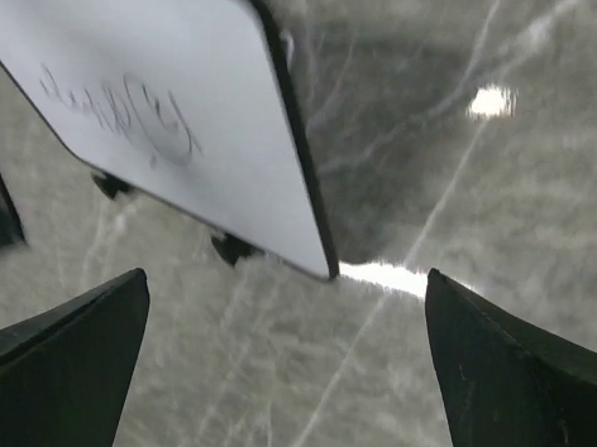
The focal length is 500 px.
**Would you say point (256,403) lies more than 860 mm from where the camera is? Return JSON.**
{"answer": false}

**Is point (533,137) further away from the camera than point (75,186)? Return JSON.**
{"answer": false}

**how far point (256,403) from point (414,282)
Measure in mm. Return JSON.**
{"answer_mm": 182}

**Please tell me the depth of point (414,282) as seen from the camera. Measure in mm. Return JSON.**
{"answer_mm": 321}

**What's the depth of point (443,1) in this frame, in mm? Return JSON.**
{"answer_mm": 287}

